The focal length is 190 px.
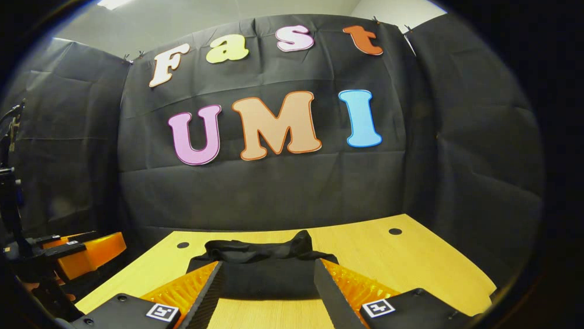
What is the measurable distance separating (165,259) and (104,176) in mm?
767

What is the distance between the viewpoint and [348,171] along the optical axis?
881 mm

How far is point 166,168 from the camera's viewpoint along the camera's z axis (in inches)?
34.38

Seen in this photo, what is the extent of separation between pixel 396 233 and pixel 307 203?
0.430 metres

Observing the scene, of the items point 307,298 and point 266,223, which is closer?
point 307,298

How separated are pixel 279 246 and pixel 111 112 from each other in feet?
4.393

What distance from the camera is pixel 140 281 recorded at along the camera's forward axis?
0.317 metres

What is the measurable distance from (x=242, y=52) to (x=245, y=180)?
2.639 ft

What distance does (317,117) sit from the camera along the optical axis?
0.892 meters

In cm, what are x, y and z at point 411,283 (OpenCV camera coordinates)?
(31.5, 29.8, 31.6)

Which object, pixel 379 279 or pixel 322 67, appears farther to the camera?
pixel 322 67

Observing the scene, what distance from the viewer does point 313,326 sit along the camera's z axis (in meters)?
0.230

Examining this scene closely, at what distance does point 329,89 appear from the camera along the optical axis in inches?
35.34

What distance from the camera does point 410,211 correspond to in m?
0.871

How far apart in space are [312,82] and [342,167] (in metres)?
0.494

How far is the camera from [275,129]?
34.61 inches

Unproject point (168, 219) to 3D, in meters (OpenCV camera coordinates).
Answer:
(-0.673, 0.324, 0.862)

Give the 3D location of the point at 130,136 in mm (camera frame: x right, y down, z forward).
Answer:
(-963, -252, 874)

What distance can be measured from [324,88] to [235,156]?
574mm

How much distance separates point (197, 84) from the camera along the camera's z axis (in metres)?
0.887

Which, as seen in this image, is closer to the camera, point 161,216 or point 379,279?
point 379,279
